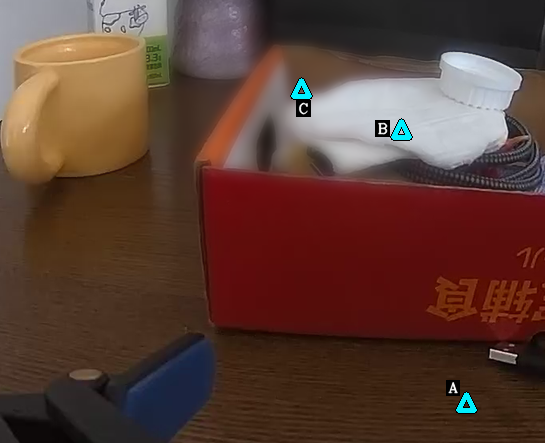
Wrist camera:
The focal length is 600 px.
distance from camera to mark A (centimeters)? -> 20.5 centimetres
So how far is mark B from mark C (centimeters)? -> 18.5 centimetres
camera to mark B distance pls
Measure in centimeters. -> 24.6 centimetres
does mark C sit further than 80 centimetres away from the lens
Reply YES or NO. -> NO
